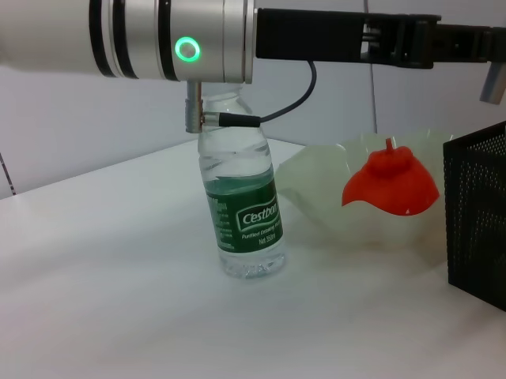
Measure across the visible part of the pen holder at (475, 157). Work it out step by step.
True size: about 11.6 cm
Edges: (474, 133), (474, 295)
Size in the image = 295 - 133 = 162 px
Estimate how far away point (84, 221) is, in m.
0.629
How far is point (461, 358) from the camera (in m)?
0.296
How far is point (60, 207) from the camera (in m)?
0.696
